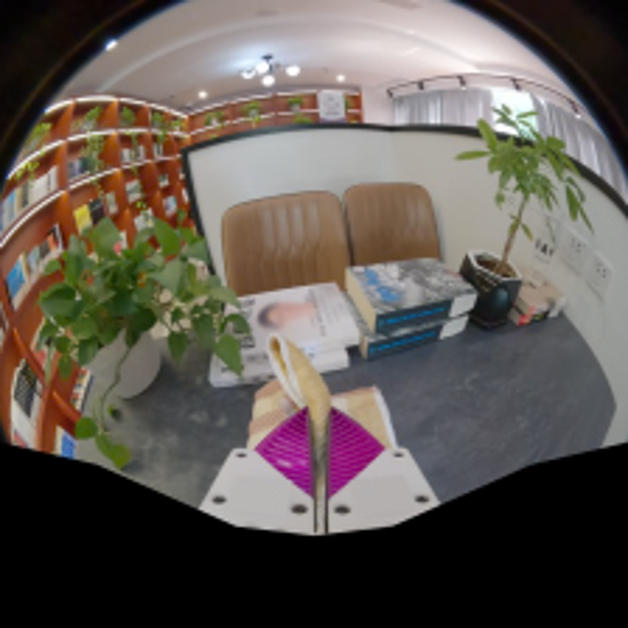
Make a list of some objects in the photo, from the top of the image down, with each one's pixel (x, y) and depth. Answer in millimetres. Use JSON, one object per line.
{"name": "green leafy potted plant", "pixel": [253, 110], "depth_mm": 3095}
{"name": "brown leather chair", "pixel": [388, 222], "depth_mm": 914}
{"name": "brown leather chair", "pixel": [284, 239], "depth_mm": 787}
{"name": "small book", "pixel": [388, 295], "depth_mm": 369}
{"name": "white book", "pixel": [315, 318], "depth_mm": 399}
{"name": "white book", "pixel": [256, 368], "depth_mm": 355}

